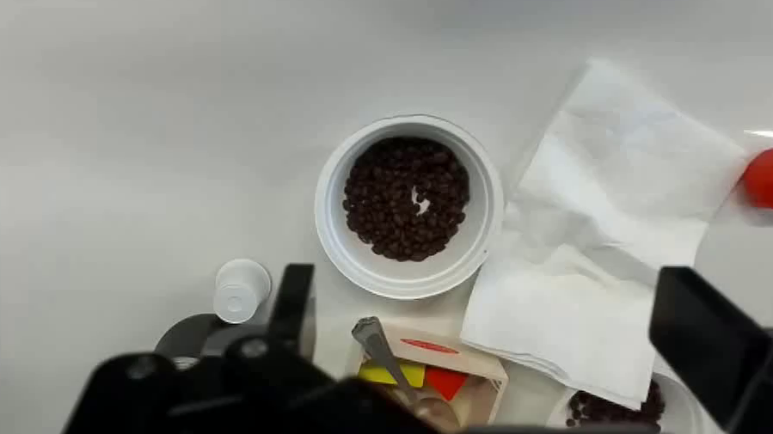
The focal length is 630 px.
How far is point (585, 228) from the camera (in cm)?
56.3
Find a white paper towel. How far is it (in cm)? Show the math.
Location: (631, 174)
Endpoints: (546, 371), (662, 99)
Apparent span = √((662 − 546)² + (371 − 99)²) = 296 px
Physical span ≈ 26.0 cm
Depth = focal length × physical span ÷ apparent span = 630 × 26.0 ÷ 296 = 55.3 cm
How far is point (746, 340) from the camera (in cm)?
11.8
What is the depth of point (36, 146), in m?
0.553
